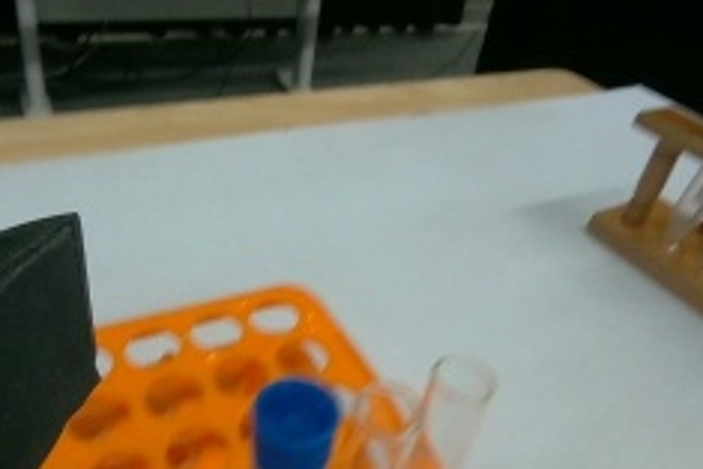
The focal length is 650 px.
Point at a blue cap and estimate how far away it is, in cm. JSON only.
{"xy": [297, 407], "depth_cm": 12.2}
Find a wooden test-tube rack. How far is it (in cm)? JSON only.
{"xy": [629, 222], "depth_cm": 39.9}
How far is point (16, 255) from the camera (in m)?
0.07
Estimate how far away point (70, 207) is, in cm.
35.7
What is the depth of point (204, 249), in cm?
34.3
